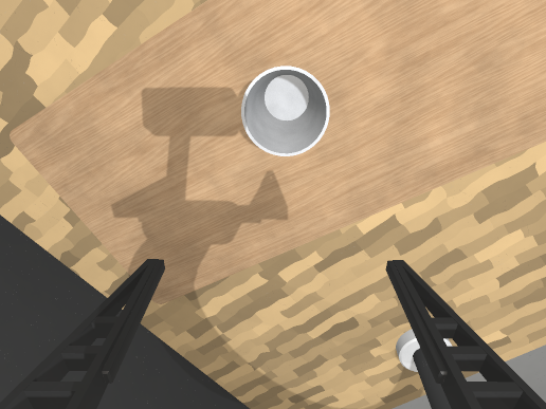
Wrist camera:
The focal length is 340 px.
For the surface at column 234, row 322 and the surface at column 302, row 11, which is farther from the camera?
the surface at column 234, row 322
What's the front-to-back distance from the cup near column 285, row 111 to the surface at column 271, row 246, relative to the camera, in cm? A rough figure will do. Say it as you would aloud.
nine centimetres
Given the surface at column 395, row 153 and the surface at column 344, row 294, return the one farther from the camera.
the surface at column 344, row 294
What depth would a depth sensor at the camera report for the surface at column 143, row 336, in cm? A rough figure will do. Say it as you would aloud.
sixty-seven centimetres
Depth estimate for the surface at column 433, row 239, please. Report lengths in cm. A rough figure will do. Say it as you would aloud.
forty-nine centimetres
